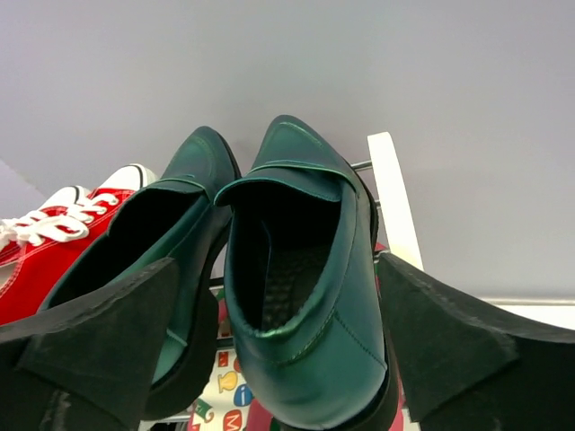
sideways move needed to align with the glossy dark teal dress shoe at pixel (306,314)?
1.2 cm to the right.
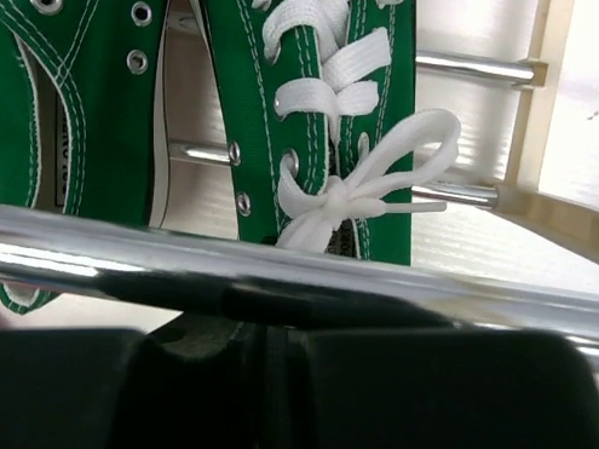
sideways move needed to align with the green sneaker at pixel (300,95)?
0.5 cm to the right.
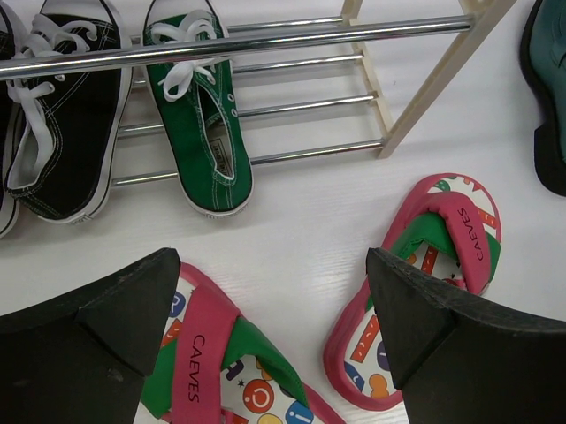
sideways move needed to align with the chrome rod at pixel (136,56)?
7.7 cm to the left.
